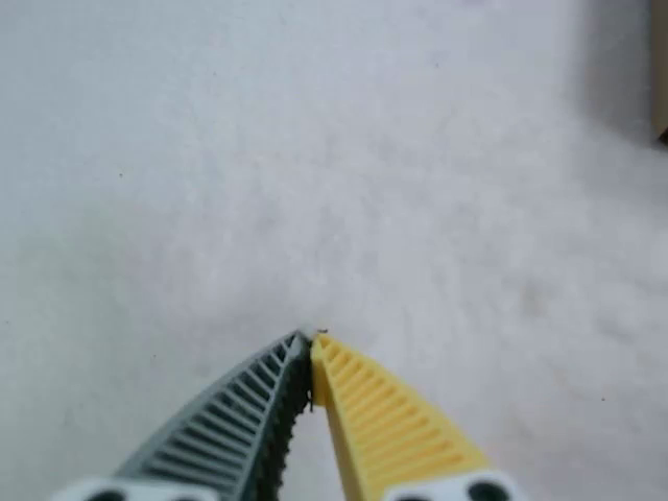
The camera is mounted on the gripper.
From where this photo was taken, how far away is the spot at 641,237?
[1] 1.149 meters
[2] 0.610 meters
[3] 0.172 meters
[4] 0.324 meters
[3]
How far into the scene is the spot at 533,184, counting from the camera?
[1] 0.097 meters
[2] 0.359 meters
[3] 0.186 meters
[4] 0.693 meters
[3]
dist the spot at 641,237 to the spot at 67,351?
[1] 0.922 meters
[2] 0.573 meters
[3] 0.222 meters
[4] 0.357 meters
[3]
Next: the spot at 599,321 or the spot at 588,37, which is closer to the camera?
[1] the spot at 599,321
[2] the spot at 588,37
[1]
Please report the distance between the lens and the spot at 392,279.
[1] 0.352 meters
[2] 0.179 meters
[2]
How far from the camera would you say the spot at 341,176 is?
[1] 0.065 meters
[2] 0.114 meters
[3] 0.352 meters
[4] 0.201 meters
[4]
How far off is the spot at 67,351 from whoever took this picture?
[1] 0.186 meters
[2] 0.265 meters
[1]
